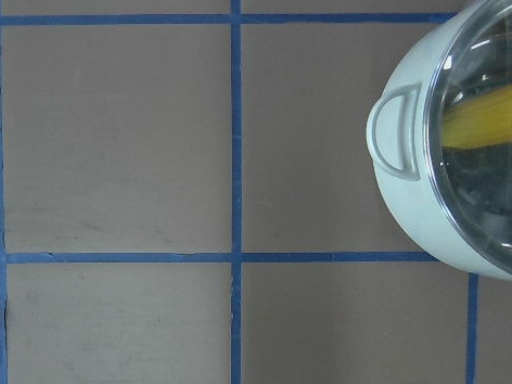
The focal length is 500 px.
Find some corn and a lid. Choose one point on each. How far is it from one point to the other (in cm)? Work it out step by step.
Corn: at (511, 114), depth ≈ 41.5 cm
Lid: at (489, 101), depth ≈ 42.3 cm
Gap in the image plane ≈ 1.9 cm
Depth gap = 42.3 − 41.5 = 0.8 cm
Total distance = √(gap in the image plane² + depth gap²) = √(1.9² + 0.8²) = 2.1 cm
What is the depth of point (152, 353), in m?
0.515
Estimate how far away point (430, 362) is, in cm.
51.2
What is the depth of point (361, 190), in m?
0.504
